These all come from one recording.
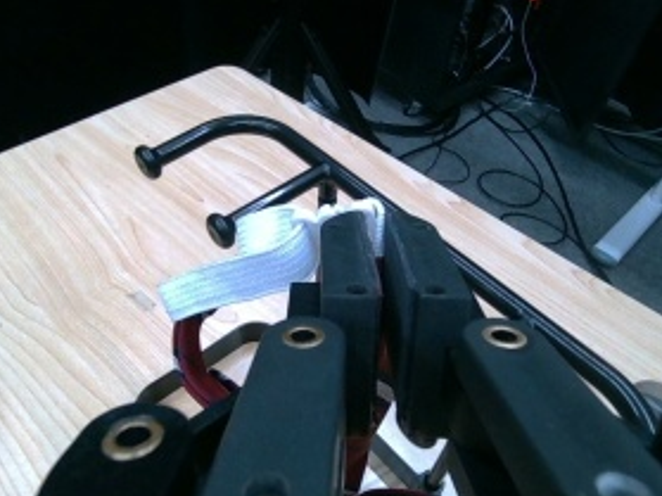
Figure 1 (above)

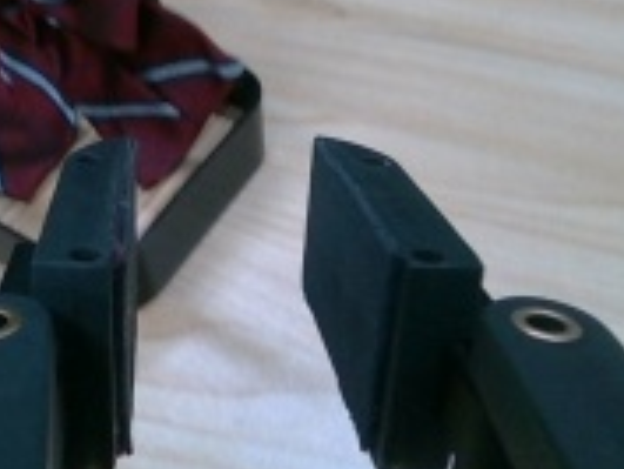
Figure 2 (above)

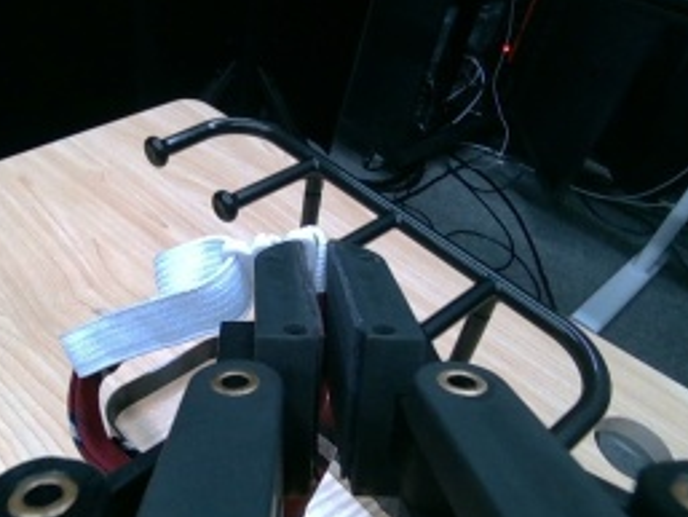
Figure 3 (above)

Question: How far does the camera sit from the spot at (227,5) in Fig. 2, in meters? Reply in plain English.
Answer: Roughly 0.34 m from the viewpoint.

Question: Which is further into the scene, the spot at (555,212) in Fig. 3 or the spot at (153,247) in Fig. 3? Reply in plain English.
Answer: The spot at (555,212) in Fig. 3 is more distant.

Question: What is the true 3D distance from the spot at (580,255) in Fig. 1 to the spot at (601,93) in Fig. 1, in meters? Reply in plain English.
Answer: approx 0.44 m

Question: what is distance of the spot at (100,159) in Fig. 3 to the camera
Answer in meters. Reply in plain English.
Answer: 0.54 m from the camera.

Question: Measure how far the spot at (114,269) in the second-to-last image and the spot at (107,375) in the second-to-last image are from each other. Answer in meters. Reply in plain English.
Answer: ~0.01 m

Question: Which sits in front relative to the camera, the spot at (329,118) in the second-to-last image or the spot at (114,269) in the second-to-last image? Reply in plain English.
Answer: It looks like the spot at (114,269) in the second-to-last image is nearer.

